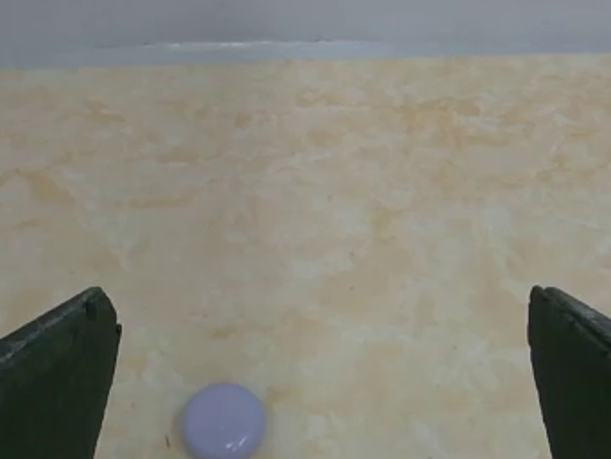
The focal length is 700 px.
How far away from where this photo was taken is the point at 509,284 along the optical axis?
50.3 cm

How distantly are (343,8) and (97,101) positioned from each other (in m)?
0.25

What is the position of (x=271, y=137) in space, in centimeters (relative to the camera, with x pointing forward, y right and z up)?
(60.7, -2.9, 8.0)

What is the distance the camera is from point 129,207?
55.1 cm

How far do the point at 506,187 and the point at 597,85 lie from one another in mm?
183

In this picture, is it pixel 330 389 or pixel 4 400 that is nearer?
pixel 4 400

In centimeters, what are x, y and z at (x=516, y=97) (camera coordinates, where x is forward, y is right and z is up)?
(64.8, 19.8, 12.3)

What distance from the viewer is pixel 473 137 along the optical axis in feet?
2.00

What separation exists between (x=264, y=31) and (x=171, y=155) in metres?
0.18

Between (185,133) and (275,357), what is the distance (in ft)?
0.79

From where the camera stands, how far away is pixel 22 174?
57.3 centimetres

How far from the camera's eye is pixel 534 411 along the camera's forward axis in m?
0.44

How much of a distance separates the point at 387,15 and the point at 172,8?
206mm

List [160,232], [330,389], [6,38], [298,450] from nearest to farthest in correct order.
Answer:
[298,450] < [330,389] < [160,232] < [6,38]

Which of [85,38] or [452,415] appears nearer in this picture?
[452,415]

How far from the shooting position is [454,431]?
16.84 inches

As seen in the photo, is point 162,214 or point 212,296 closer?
point 212,296

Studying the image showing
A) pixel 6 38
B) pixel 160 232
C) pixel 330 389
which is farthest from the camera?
pixel 6 38

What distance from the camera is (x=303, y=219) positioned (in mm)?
543

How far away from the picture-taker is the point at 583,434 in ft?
0.38

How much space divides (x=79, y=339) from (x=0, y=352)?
0.062 feet

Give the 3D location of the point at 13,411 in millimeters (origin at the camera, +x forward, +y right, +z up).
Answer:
(102, -42, -26)

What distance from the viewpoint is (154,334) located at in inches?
18.59
